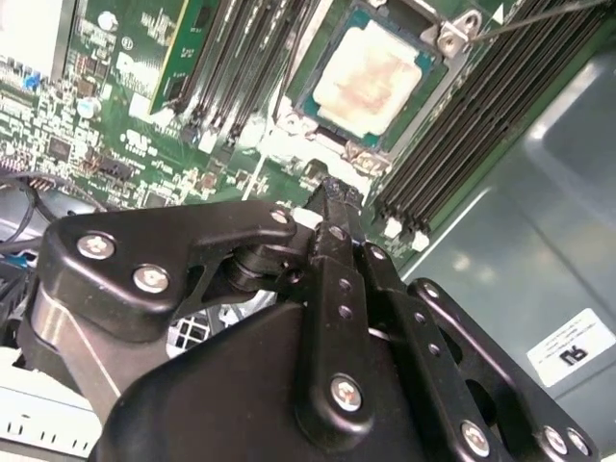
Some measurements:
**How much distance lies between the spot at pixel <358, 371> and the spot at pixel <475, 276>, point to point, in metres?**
Roughly 0.154 m.

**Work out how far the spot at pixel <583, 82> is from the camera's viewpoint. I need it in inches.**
The spot at pixel <583, 82> sits about 7.4 in away.

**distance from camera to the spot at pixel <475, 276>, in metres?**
Depth: 0.200 m.

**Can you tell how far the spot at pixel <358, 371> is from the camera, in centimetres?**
Close to 6.8 cm.

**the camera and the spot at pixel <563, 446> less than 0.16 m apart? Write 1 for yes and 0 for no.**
1

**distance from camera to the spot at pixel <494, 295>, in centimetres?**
That's 18.3 cm.

